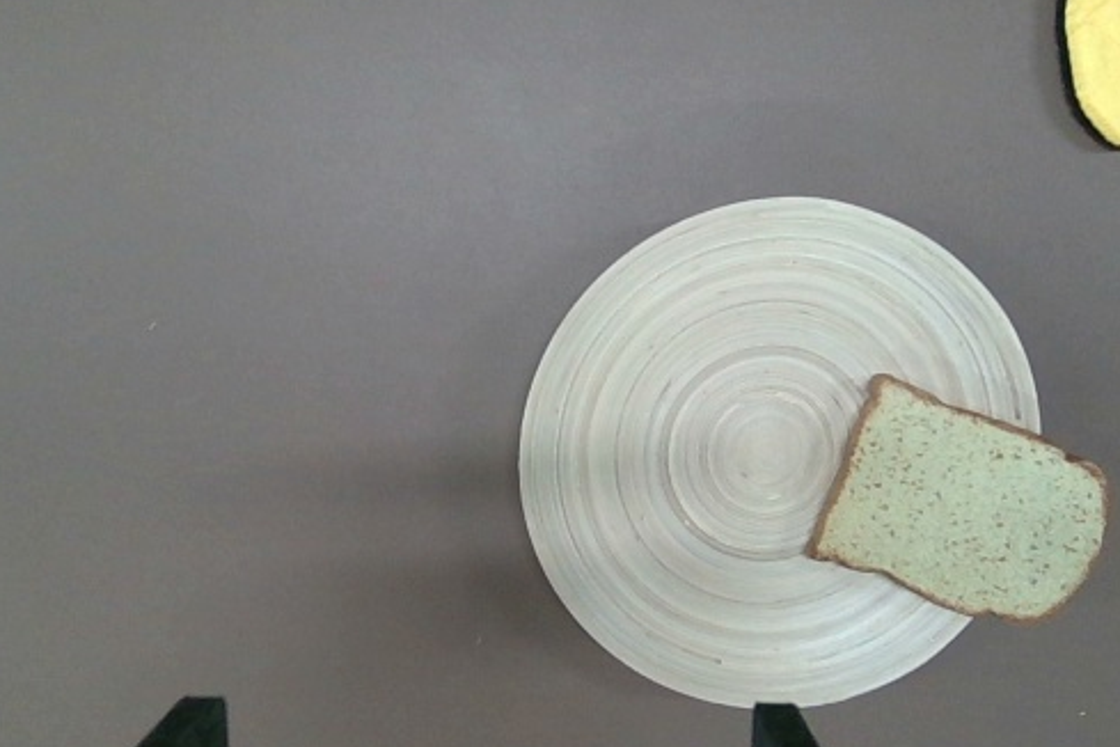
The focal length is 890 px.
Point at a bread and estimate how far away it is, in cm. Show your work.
Position in the image: (958, 505)
Edges: (933, 598), (1002, 423)
Size in pixels = sqrt((1002 - 933)^2 + (598 - 423)^2) = 188 px
True size ≈ 10.6 cm
Distance from the camera = focal length * true size / size in pixels = 890 * 10.6 / 188 = 50.2 cm
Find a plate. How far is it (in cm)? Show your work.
Position in the image: (697, 395)
Edges: (681, 690), (859, 206)
Size in pixels = sqrt((859 - 681)^2 + (690 - 206)^2) = 516 px
True size ≈ 30.0 cm
Distance from the camera = focal length * true size / size in pixels = 890 * 30.0 / 516 = 51.7 cm
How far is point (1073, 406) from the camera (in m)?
0.538
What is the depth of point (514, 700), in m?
0.567
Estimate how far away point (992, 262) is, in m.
0.530
